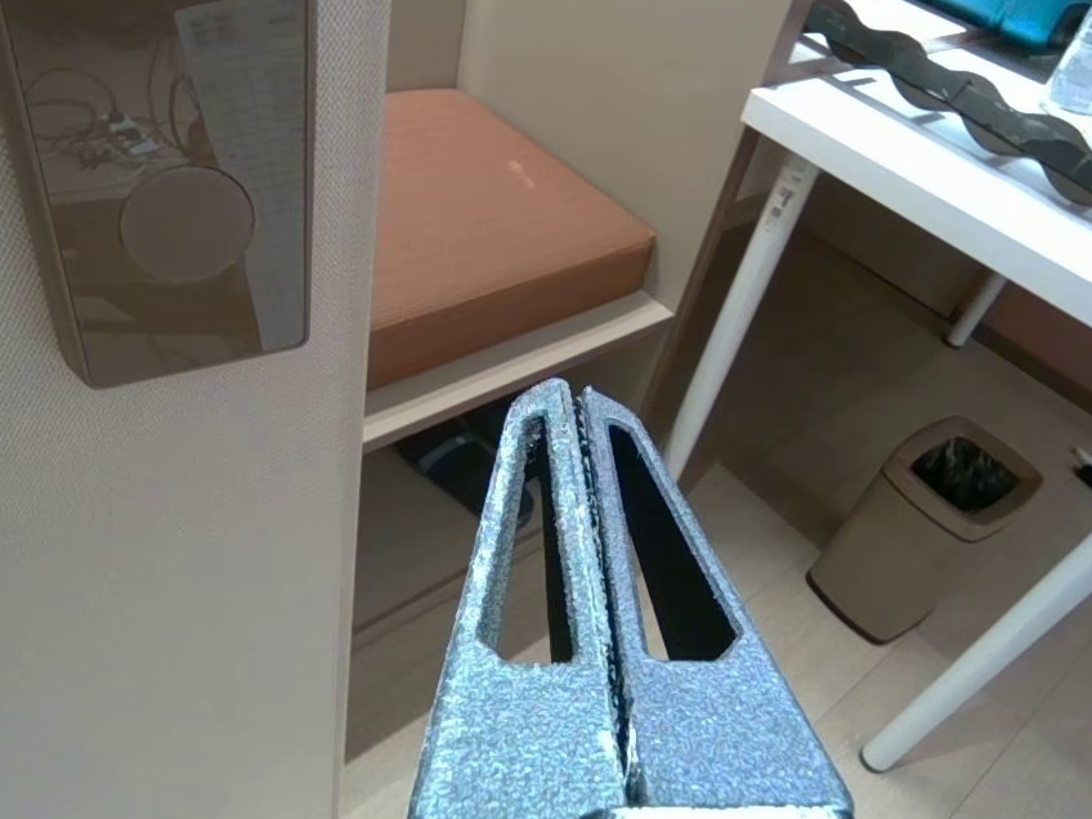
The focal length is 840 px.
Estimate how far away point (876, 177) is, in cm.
79.5
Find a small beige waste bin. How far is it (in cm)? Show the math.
Position in the image: (956, 482)
Endpoints: (839, 614), (995, 438)
Size in the image = sqrt((995 - 839)^2 + (614 - 438)^2) = 235 px
Physical size: about 34.7 cm
Distance = focal length * physical size / size in the image = 840 * 34.7 / 235 = 124.0 cm
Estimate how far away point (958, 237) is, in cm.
75.7
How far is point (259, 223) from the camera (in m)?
0.243
